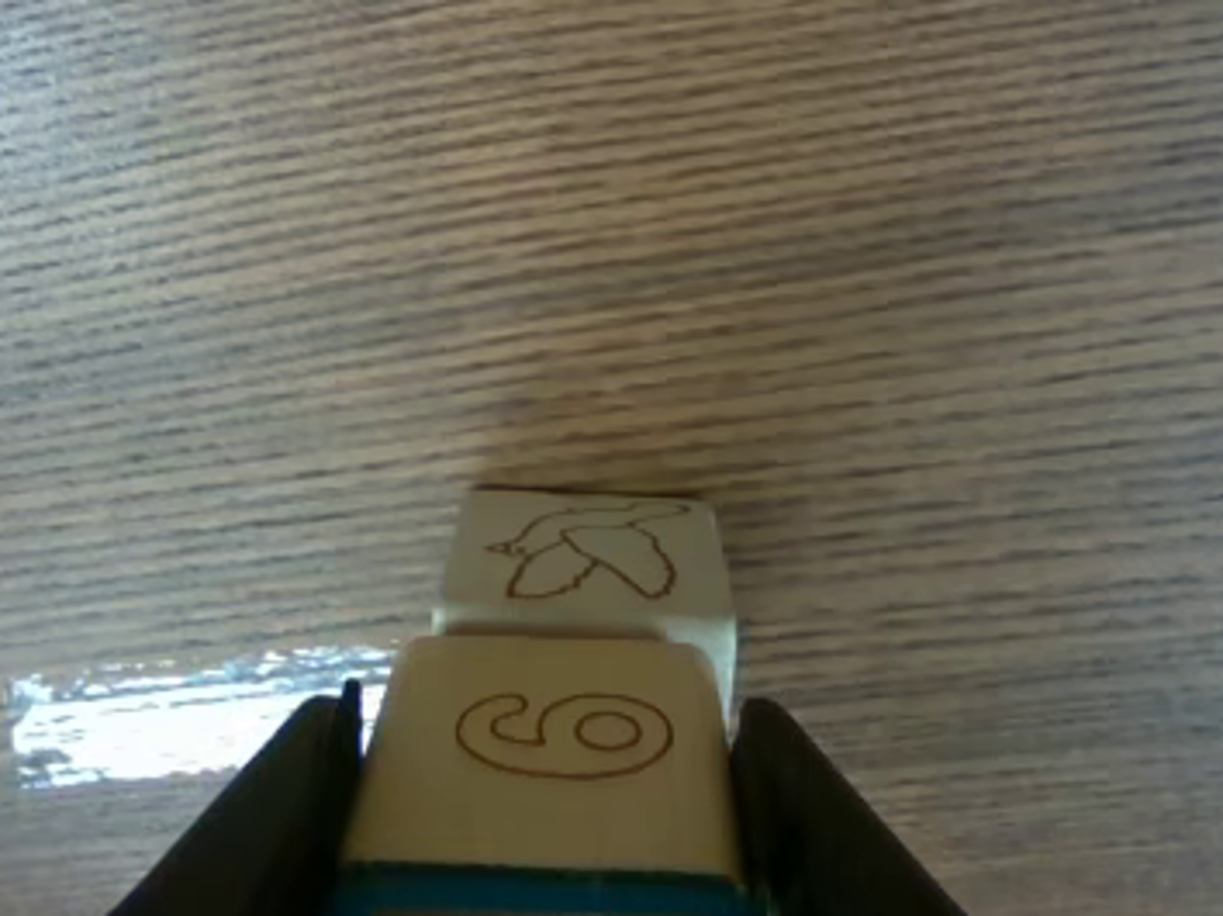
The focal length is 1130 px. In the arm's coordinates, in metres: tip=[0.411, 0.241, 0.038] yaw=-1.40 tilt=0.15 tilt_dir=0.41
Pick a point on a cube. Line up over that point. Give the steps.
Cube: at (575, 565)
Where the gripper would land: (543, 753)
Offset right in the image ≈ 0.002 m
Offset up in the image ≈ 0.001 m
Image right, in the arm's axes = (cos(yaw), sin(yaw)) = (cos(-1.40), sin(-1.40)) = (0.170, -0.985)
Image up, in the arm's axes = (-sin(yaw), cos(yaw)) = (0.985, 0.170)
Move = offset right × image right + offset up × image up = 0.002 × (0.170, -0.985) + 0.001 × (0.985, 0.170) = (0.001, -0.002) m
New position = tip + move = (0.411, 0.241) + (0.001, -0.002) = (0.412, 0.239) m
Length of the move = √(0.001² + (-0.002)²) = 0.002 m
Lined up to begin with (within 0.02 m)? 0.002 < 0.02, so yes
